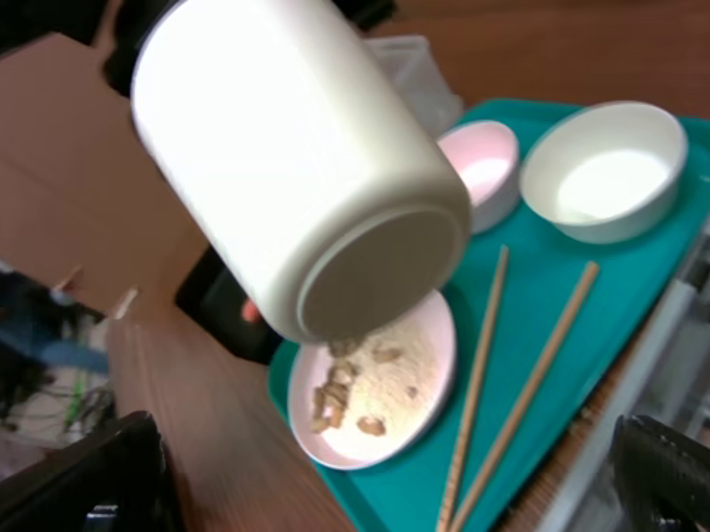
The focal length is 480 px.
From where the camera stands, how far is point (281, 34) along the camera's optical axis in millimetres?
118

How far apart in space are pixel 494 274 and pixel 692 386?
0.653ft

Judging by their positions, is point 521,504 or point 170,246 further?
point 170,246

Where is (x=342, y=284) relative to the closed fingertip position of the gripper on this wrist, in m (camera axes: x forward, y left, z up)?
(0.016, 0.009, 0.030)

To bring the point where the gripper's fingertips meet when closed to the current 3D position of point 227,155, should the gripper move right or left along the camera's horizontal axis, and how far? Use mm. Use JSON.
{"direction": "left", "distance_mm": 36}

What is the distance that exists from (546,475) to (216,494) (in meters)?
0.34

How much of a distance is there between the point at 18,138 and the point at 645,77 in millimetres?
880

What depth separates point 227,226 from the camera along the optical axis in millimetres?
115

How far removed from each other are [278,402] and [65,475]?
1.441 ft

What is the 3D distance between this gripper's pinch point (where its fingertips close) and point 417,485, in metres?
0.30

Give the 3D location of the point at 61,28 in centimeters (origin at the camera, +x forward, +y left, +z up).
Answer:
(23.4, 13.8, 11.2)

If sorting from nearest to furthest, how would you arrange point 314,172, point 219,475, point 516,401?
1. point 314,172
2. point 516,401
3. point 219,475

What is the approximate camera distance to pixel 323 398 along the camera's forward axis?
1.513ft

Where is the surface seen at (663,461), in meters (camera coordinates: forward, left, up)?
(0.076, -0.051, -0.033)

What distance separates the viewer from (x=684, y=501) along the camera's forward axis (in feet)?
0.23

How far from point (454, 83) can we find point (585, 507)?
560 millimetres

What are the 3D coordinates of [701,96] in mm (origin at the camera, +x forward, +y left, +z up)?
(384, -294, 144)

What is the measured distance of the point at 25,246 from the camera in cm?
85.8

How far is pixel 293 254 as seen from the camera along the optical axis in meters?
0.10

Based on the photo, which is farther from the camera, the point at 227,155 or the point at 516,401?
the point at 516,401

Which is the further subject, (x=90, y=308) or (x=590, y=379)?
(x=90, y=308)

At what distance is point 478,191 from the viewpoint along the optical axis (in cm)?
45.3

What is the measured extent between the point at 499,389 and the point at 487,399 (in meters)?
0.01

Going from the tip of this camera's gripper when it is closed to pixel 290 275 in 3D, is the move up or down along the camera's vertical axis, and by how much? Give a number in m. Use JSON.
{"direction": "up", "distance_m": 0.032}

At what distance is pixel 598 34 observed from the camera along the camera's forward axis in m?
0.51

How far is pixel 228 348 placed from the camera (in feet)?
2.01

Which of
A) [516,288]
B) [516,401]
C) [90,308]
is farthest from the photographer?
[90,308]
